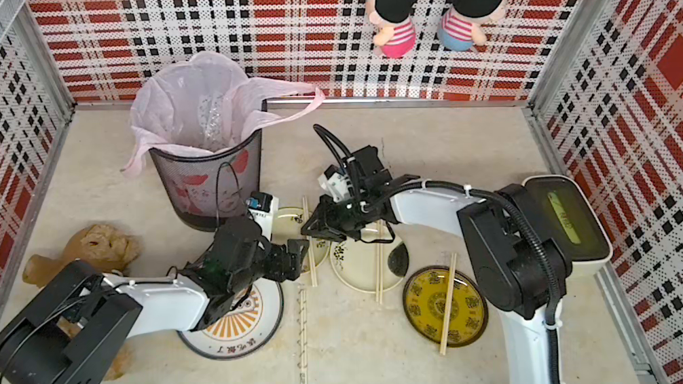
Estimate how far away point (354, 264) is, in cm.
94.9
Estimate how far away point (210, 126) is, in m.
1.004
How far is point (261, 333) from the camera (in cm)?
86.6
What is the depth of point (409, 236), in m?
0.989
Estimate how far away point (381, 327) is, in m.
0.888
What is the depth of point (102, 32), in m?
1.118
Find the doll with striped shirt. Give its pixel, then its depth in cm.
(459, 30), 100.7 cm
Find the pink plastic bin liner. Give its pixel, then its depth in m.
(193, 103), 0.967 m
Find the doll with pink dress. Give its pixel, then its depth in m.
(396, 38), 1.005 m
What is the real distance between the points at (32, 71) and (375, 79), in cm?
81.8
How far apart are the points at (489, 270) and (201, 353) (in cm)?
50.6
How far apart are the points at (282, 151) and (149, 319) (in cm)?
63.3
